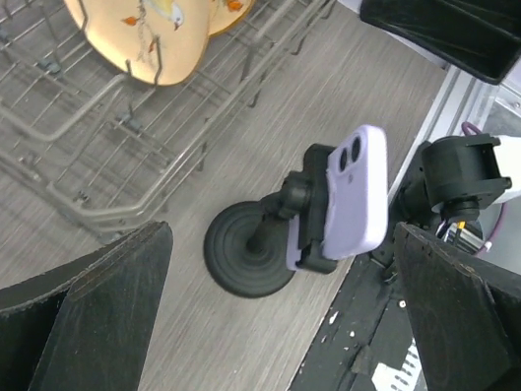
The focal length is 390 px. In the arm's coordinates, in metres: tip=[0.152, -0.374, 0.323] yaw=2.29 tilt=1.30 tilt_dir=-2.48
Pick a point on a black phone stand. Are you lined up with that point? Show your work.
Black phone stand: pixel (246, 235)
Going straight down, the gripper lands at: (224, 311)
Offset right in the image ≈ 0.019 m
Offset up in the image ≈ 0.082 m
Image right, in the arm's axes = (cos(yaw), sin(yaw)) = (cos(2.29), sin(2.29)) = (-0.659, 0.752)
Image up, in the arm's axes = (-sin(yaw), cos(yaw)) = (-0.752, -0.659)
Move = offset right * image right + offset up * image up = 0.019 * (-0.659, 0.752) + 0.082 * (-0.752, -0.659) = (-0.074, -0.040) m
New position = tip + move = (0.152, -0.374) + (-0.074, -0.040) = (0.078, -0.414) m
Length of the move = sqrt((-0.074)^2 + (-0.040)^2) = 0.084 m
Lined up (within 0.02 m)? 0.084 >= 0.02, so no
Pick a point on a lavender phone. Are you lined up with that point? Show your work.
Lavender phone: pixel (356, 225)
Going straight down, the gripper lands at: (224, 311)
Offset right in the image ≈ 0.056 m
Offset up in the image ≈ 0.024 m
Image right, in the arm's axes = (cos(yaw), sin(yaw)) = (cos(2.29), sin(2.29)) = (-0.659, 0.752)
Image up, in the arm's axes = (-sin(yaw), cos(yaw)) = (-0.752, -0.659)
Move = offset right * image right + offset up * image up = 0.056 * (-0.659, 0.752) + 0.024 * (-0.752, -0.659) = (-0.055, 0.026) m
New position = tip + move = (0.152, -0.374) + (-0.055, 0.026) = (0.097, -0.348) m
Length of the move = sqrt((-0.055)^2 + 0.026^2) = 0.061 m
Lined up (within 0.02 m)? 0.061 >= 0.02, so no
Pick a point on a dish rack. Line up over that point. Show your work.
Dish rack: pixel (102, 142)
Going straight down, the gripper lands at: (224, 311)
Offset right in the image ≈ -0.156 m
Offset up in the image ≈ 0.189 m
Image right, in the arm's axes = (cos(yaw), sin(yaw)) = (cos(2.29), sin(2.29)) = (-0.659, 0.752)
Image up, in the arm's axes = (-sin(yaw), cos(yaw)) = (-0.752, -0.659)
Move = offset right * image right + offset up * image up = -0.156 * (-0.659, 0.752) + 0.189 * (-0.752, -0.659) = (-0.039, -0.242) m
New position = tip + move = (0.152, -0.374) + (-0.039, -0.242) = (0.113, -0.616) m
Length of the move = sqrt((-0.039)^2 + (-0.242)^2) = 0.245 m
Already lined up (within 0.02 m)? 0.245 >= 0.02, so no
